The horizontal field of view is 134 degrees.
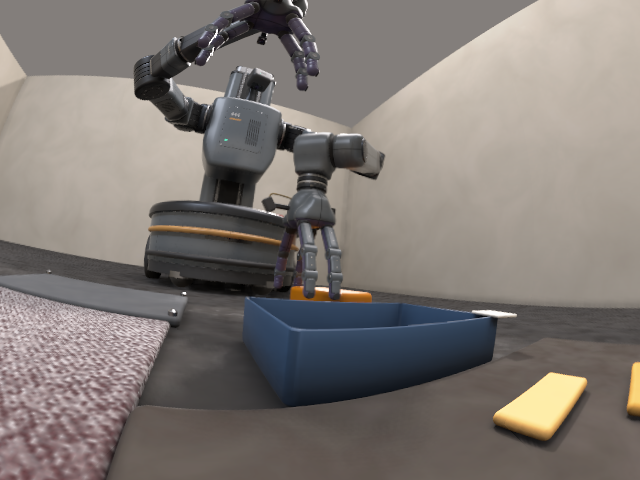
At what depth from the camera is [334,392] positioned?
14.5 cm

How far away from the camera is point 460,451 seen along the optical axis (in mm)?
68

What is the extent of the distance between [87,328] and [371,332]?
8.86 inches

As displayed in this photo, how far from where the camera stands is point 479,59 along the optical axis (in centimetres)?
120.2

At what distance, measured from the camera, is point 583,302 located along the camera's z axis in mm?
677

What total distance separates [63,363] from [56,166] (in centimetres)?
253.4

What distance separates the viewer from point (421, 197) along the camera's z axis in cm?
164.7

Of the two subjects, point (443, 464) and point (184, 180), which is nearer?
point (443, 464)

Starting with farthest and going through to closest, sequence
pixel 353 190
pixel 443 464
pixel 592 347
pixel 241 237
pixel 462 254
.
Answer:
pixel 353 190 > pixel 462 254 > pixel 241 237 > pixel 592 347 > pixel 443 464

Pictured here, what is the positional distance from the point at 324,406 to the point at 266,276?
0.73 metres

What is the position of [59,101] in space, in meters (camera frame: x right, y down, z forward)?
(-2.355, -1.252, 1.420)

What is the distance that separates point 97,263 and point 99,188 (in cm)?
91.6

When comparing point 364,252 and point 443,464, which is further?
point 364,252

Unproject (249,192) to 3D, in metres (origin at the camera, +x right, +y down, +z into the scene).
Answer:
(-0.301, -0.203, 1.128)

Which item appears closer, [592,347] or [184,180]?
[592,347]

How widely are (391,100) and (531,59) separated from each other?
128.3 cm

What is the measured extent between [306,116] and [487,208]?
189.6 centimetres

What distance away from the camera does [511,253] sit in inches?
40.68

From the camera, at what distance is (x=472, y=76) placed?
4.154 feet

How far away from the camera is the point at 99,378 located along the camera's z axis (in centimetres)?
9.6

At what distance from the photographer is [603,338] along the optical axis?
0.760 ft

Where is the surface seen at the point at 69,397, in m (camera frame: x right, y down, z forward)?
(-0.109, 0.069, 0.068)

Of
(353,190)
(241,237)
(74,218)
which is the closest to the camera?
(241,237)
